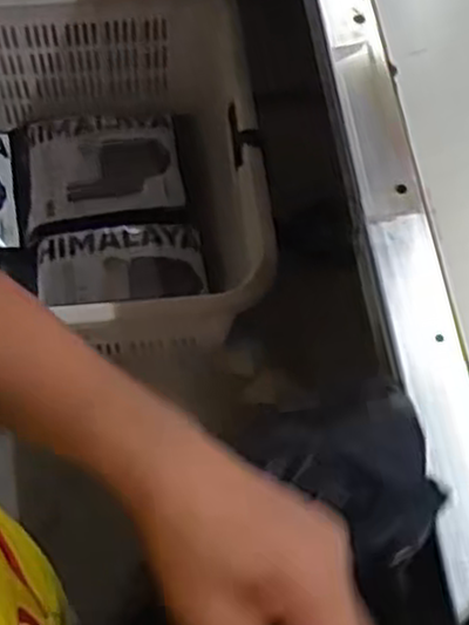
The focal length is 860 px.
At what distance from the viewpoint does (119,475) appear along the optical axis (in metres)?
0.35

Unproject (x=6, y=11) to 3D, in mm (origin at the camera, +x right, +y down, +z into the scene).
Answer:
(-347, -458, 1293)

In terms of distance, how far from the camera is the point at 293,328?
1.60 metres

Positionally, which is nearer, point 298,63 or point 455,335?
point 455,335

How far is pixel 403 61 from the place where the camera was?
0.73m

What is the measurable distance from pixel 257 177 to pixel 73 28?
1.306ft

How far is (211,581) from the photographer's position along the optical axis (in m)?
0.32

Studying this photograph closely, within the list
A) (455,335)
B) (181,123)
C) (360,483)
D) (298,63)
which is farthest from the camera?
(298,63)

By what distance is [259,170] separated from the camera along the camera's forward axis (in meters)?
1.19

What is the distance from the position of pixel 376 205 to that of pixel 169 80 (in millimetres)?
867

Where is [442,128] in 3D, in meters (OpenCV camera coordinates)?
(0.172, -0.152, 0.719)

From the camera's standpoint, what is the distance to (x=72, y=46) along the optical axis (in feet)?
4.45

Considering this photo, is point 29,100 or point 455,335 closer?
point 455,335

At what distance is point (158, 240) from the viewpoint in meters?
1.36

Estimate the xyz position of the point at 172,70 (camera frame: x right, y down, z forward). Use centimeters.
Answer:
(-10.3, -40.4, 143.5)

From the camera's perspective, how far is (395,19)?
738 mm

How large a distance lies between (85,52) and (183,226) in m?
0.32

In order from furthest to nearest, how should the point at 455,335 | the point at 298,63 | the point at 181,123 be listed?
the point at 298,63 → the point at 181,123 → the point at 455,335

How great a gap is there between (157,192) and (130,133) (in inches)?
5.15

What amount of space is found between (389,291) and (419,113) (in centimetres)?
17.0

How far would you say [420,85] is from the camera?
0.73 metres

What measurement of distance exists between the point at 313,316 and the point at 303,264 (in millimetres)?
130

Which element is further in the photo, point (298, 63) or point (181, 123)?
point (298, 63)
